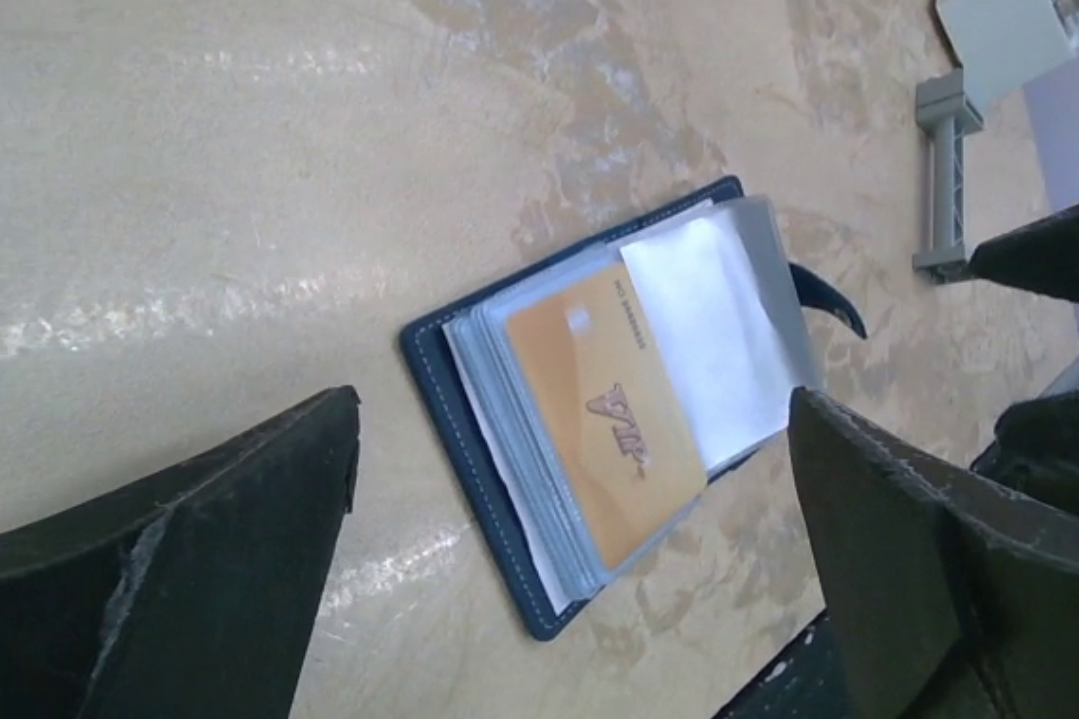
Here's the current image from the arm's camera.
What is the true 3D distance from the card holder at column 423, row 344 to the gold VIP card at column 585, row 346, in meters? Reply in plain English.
A straight line from the card holder at column 423, row 344 to the gold VIP card at column 585, row 346 would be 0.05 m long.
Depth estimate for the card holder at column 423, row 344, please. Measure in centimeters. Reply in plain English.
Looking through the camera, the card holder at column 423, row 344 is about 21 cm away.
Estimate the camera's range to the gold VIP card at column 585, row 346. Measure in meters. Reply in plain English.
From where the picture was taken, the gold VIP card at column 585, row 346 is about 0.23 m away.
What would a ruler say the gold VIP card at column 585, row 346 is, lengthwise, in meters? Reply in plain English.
At full length, the gold VIP card at column 585, row 346 measures close to 0.08 m.
